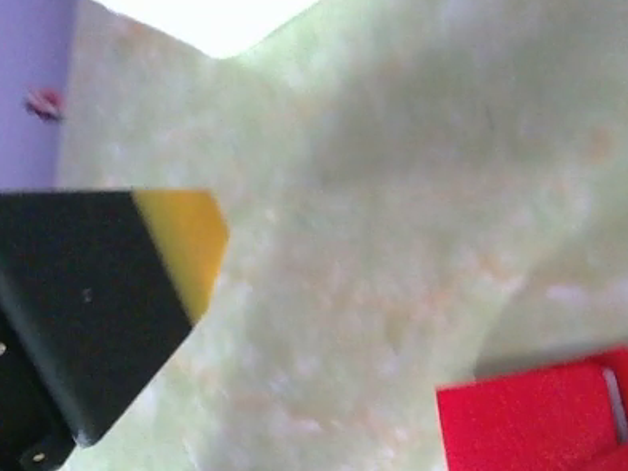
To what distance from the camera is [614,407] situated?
0.20m

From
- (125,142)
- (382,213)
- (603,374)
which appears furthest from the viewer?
(125,142)

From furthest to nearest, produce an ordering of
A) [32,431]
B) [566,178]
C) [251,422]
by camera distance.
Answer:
[251,422] > [566,178] > [32,431]

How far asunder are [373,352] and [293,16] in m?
0.21

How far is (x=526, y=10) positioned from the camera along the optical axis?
0.27m

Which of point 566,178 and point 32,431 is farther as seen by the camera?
point 566,178

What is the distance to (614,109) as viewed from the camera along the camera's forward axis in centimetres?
22.9

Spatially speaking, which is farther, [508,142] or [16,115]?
[16,115]

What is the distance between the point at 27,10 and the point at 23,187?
0.20m

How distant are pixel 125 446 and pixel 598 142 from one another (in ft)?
1.26

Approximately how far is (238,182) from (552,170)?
0.21 meters

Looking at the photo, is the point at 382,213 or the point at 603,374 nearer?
the point at 603,374

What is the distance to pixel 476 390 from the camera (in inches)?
9.18

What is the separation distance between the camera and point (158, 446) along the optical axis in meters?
0.42

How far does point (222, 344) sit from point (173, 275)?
247 millimetres

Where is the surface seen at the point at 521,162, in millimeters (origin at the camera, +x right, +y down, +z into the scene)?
(86, -30, 255)

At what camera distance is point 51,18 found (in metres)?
0.74

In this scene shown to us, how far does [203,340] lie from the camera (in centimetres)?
40.4

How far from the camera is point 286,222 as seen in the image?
0.36 m

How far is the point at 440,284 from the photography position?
0.27 metres

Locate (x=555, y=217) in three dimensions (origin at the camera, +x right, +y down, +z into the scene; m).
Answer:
(0.095, -0.007, 0.239)

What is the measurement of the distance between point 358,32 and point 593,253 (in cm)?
18.3

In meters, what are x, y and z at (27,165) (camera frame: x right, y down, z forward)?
(-0.316, -0.077, 0.715)
